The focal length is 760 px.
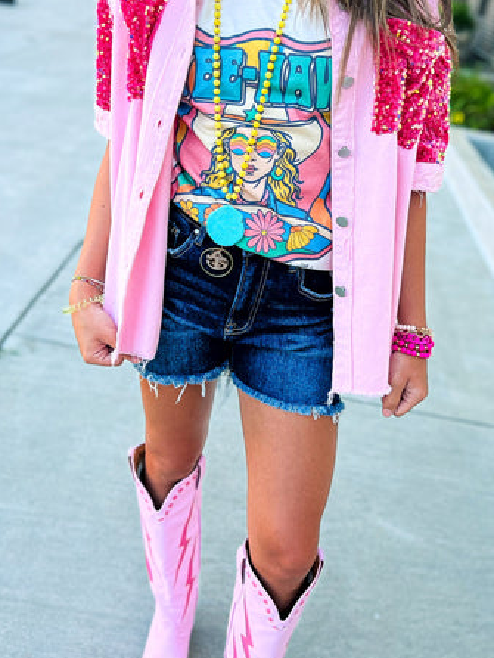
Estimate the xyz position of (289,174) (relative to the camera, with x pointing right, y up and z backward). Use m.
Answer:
(0.08, 0.27, -1.35)

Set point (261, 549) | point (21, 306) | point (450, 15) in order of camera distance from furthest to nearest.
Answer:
point (21, 306) → point (261, 549) → point (450, 15)

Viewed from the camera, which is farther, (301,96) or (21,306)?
(21,306)

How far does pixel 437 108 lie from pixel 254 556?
0.94 meters

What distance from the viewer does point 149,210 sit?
138 centimetres

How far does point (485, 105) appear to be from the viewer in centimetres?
732

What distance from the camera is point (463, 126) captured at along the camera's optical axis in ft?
23.9

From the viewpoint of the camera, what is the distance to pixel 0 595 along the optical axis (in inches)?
80.3

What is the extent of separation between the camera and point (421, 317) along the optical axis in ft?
4.75

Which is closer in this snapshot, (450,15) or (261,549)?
(450,15)

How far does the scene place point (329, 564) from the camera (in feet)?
7.60

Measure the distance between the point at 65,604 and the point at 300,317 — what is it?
3.70 feet

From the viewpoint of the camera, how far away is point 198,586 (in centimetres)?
204

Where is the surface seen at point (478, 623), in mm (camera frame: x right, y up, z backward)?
(654, -830, -2170)

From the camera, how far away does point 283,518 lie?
4.81 ft

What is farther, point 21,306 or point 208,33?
point 21,306

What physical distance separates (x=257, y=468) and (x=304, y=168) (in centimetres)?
58

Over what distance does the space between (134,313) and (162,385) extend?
20 centimetres

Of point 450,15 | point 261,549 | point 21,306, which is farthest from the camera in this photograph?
point 21,306

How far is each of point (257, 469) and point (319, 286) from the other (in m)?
0.38

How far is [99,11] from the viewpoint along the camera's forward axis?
1.41m

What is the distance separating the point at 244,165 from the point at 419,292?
1.37 feet

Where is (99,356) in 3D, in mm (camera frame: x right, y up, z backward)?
(-299, -55, -1566)
